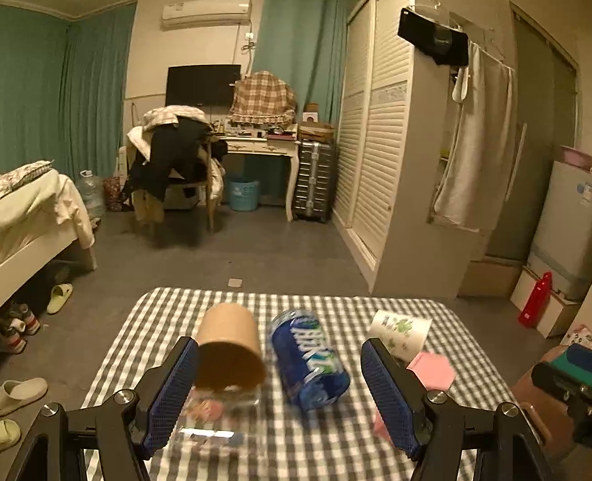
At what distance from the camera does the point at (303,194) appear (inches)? 95.8 inches
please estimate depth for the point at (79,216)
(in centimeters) 114.6 centimeters
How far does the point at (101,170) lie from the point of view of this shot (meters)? 2.644 meters
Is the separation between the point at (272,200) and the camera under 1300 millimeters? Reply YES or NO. NO
